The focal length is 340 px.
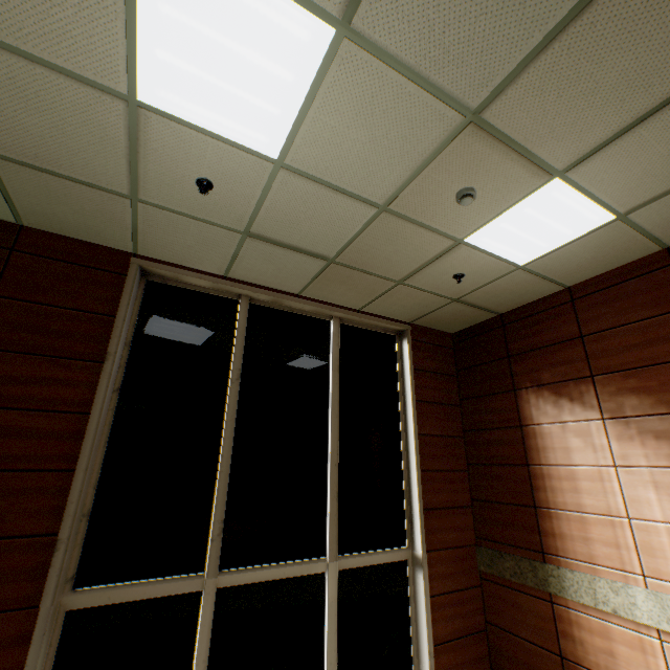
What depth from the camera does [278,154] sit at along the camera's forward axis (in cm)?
255

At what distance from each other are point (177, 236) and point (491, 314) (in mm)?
4501

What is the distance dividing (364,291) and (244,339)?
1.72 metres

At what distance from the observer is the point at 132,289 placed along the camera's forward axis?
3680 millimetres

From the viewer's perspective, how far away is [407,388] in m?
5.22

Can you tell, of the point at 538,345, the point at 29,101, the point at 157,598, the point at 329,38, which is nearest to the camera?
the point at 329,38

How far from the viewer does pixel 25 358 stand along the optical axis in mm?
3082

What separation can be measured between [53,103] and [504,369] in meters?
5.59

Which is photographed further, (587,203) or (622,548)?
(622,548)

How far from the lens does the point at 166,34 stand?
72.2 inches

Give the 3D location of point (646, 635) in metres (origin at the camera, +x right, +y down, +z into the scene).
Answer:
(2.97, 2.87, 3.20)

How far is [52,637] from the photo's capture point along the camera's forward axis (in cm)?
275

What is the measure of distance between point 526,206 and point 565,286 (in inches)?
77.2

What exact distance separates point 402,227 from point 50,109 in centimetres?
282

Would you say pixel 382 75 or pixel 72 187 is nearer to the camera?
pixel 382 75

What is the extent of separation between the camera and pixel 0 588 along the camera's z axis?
8.50 feet

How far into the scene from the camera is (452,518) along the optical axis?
190 inches

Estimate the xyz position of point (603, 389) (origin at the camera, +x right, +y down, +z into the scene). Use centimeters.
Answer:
(310, 63, 386)

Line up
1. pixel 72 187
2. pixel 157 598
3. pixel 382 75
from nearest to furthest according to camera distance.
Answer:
pixel 382 75 < pixel 72 187 < pixel 157 598

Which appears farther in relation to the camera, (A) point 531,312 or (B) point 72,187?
(A) point 531,312

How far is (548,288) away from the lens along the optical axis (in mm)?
4430

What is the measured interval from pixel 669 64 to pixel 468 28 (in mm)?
1233

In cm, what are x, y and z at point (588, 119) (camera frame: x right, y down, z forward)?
(171, -145, 226)
